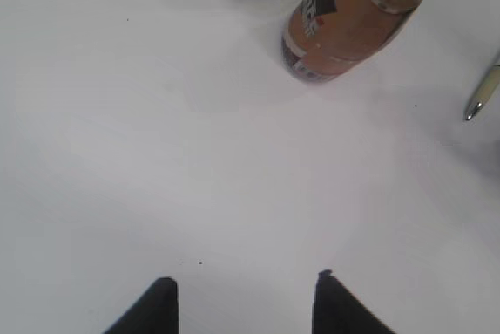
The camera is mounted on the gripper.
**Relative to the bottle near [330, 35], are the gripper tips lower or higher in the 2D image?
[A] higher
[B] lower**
[B] lower

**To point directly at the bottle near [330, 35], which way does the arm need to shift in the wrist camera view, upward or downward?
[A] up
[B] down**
[A] up

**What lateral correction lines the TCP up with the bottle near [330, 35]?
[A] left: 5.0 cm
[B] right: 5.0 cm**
[B] right: 5.0 cm

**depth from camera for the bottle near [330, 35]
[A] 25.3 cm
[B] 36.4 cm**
[A] 25.3 cm

